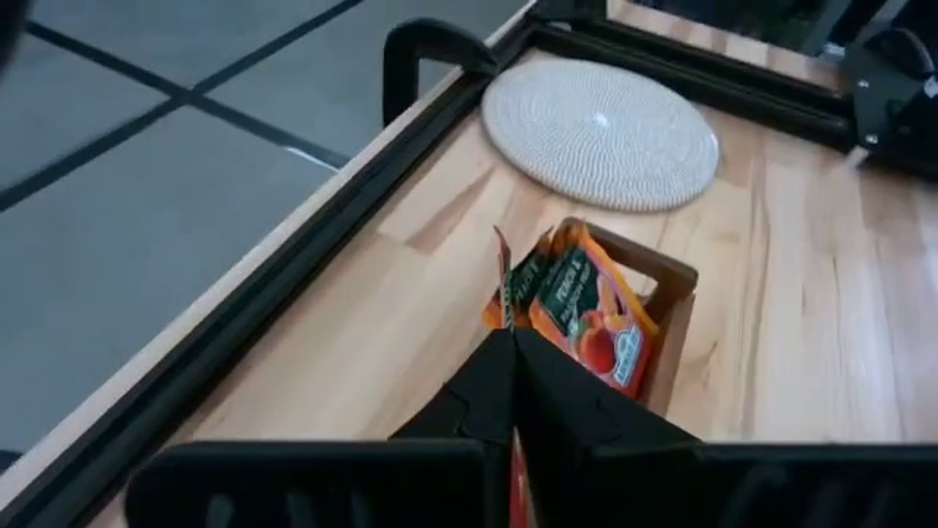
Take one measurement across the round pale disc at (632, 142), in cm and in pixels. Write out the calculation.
Physical span ≈ 19.2 cm
Edges: (483, 105), (716, 164)
Apparent span = √((716 − 483)² + (164 − 105)²) = 240 px
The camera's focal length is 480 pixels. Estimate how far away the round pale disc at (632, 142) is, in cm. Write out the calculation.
Depth = focal length × physical span / apparent span = 480 × 19.2 / 240 = 38.4 cm
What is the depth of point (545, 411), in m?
0.074
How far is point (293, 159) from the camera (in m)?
1.611
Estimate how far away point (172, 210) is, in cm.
141.0
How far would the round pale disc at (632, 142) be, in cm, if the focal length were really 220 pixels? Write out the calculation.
Depth = focal length × physical span / apparent span = 220 × 19.2 / 240 = 17.6 cm
